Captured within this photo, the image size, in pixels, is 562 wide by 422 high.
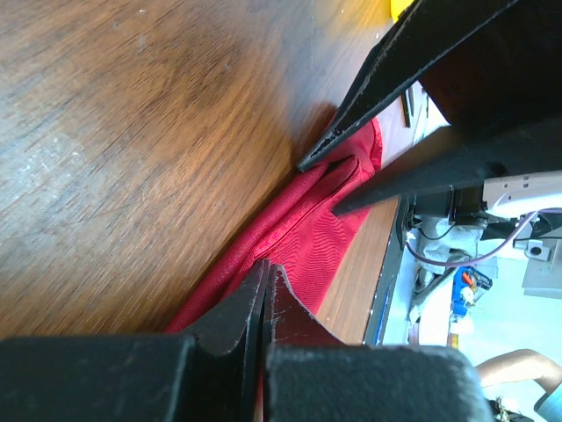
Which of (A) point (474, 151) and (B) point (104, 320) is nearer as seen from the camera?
(B) point (104, 320)

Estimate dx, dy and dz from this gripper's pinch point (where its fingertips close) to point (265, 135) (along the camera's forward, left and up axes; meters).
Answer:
(0.004, 0.001, 0.059)

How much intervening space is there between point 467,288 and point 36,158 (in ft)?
10.212

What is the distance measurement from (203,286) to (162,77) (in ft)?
0.226

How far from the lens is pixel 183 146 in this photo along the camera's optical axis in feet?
0.353

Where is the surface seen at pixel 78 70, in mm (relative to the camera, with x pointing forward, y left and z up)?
(76, 46, 32)

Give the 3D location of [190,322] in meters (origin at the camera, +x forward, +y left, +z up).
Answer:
(0.113, 0.032, -0.036)

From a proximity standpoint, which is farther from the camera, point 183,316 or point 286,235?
point 286,235

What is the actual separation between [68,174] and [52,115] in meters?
0.013

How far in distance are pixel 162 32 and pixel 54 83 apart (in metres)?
0.036

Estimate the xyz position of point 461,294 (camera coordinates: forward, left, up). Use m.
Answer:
(2.694, -1.386, -0.642)

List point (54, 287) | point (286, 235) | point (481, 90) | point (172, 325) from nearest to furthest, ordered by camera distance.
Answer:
point (54, 287) < point (172, 325) < point (481, 90) < point (286, 235)

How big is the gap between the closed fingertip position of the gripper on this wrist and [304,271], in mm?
43

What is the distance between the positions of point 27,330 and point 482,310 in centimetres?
325.3

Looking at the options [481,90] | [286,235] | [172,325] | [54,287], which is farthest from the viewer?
[286,235]

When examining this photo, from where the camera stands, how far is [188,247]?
0.376 ft

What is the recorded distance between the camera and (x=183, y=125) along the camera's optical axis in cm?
10.6

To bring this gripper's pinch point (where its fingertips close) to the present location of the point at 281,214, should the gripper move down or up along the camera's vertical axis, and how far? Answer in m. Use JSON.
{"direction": "up", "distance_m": 0.024}

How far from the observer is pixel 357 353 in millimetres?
33

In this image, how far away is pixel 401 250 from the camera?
60.2cm

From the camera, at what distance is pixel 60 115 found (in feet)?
0.240

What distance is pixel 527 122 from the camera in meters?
0.109

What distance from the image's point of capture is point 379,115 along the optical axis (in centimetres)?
36.3

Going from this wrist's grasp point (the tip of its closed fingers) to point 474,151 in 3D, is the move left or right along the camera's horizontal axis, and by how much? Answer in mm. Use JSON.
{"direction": "right", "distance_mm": 78}

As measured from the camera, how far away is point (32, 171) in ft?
0.228

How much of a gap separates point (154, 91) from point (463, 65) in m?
0.111

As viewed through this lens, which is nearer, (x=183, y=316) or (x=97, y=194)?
(x=97, y=194)
